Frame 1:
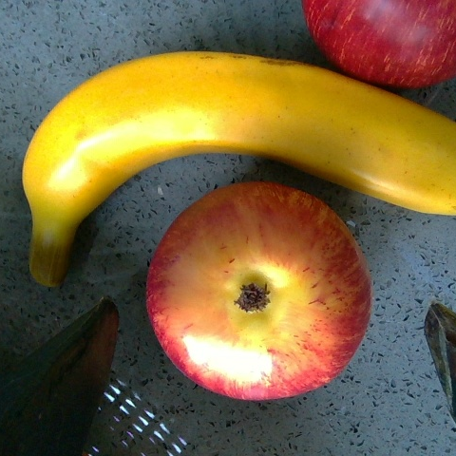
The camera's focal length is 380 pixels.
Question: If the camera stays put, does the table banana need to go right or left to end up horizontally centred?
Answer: right

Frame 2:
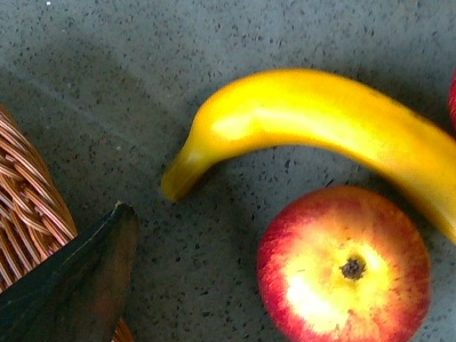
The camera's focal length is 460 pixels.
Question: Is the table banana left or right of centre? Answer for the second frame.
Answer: right

